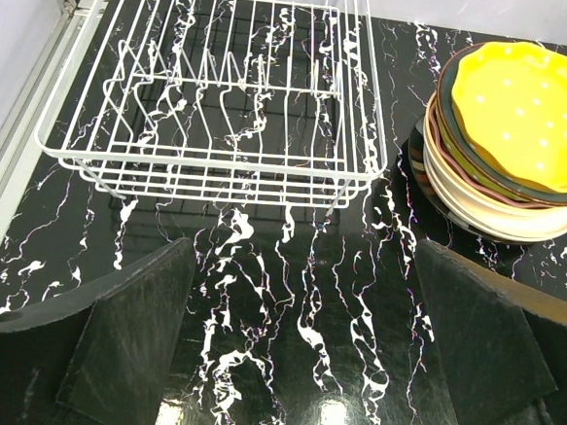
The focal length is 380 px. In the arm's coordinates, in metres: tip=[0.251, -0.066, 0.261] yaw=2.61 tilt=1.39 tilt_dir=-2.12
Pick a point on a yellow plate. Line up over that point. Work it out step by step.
Yellow plate: at (532, 111)
Where the gripper would land: (272, 351)
Gap right in the image ~ 0.258 m
Gap up in the image ~ 0.233 m
Image right, in the arm's axes = (cos(yaw), sin(yaw)) = (cos(2.61), sin(2.61)) = (-0.862, 0.507)
Image up, in the arm's axes = (-sin(yaw), cos(yaw)) = (-0.507, -0.862)
Move = gap right * image right + gap up * image up = 0.258 * (-0.862, 0.507) + 0.233 * (-0.507, -0.862) = (-0.341, -0.070) m
New position = tip + move = (0.251, -0.066) + (-0.341, -0.070) = (-0.090, -0.136) m
Distance to move = sqrt((-0.341)**2 + (-0.070)**2) = 0.348 m
Already lined up (within 0.02 m)? 0.348 >= 0.02, so no
